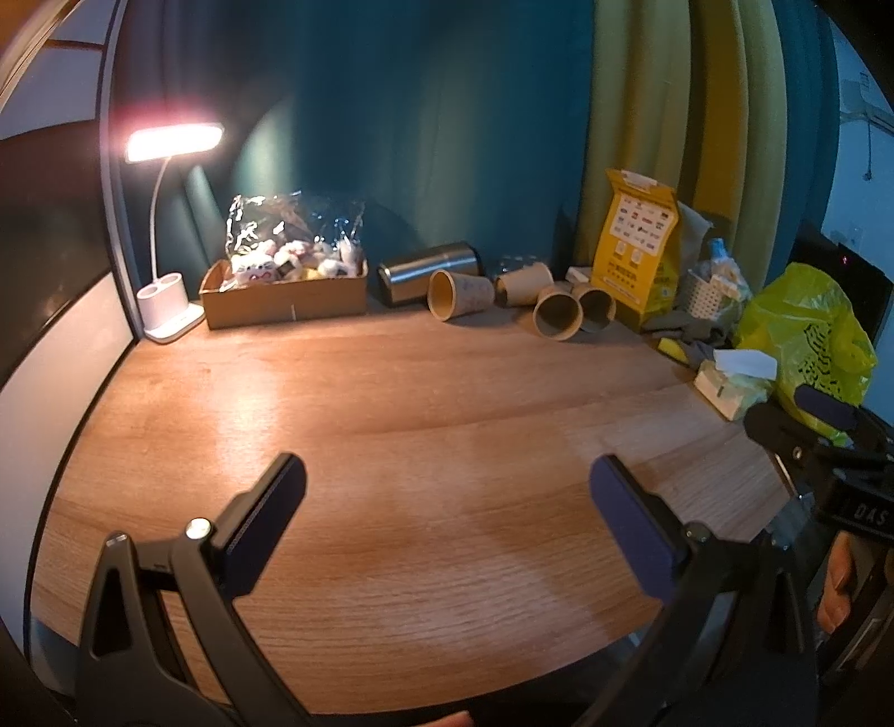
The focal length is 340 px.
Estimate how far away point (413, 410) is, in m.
0.352
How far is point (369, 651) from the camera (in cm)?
16.0
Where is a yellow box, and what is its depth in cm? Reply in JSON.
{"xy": [637, 251], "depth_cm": 48.7}
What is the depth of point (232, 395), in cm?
33.6
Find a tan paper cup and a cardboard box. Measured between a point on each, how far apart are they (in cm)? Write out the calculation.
Tan paper cup: at (454, 293), depth ≈ 47.2 cm
Cardboard box: at (333, 296), depth ≈ 47.1 cm
Offset in the image plane ≈ 17.4 cm
Depth offset = 47.2 - 47.1 = 0.1 cm
Distance = √(offset in the image plane² + depth offset²) = √(17.4² + 0.1²) = 17.4 cm
